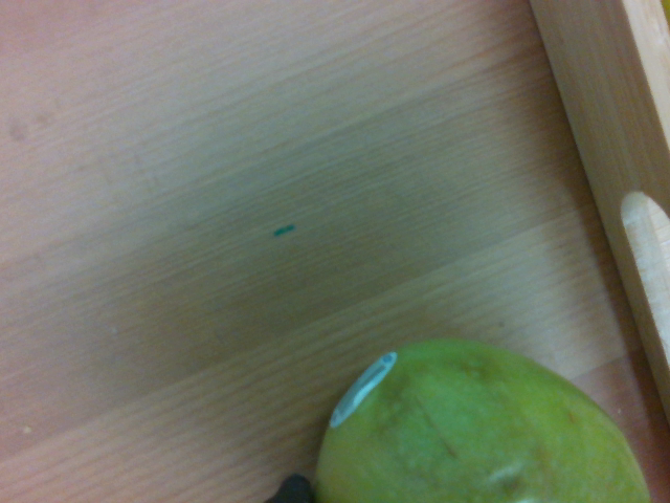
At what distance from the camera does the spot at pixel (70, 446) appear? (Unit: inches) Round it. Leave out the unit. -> 6
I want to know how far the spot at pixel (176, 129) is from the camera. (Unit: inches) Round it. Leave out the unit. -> 6
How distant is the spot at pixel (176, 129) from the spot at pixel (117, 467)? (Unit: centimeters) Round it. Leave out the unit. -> 8
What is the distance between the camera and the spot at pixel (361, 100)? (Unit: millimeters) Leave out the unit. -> 145
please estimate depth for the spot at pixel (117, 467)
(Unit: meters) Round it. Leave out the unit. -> 0.15
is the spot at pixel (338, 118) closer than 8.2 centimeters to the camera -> no
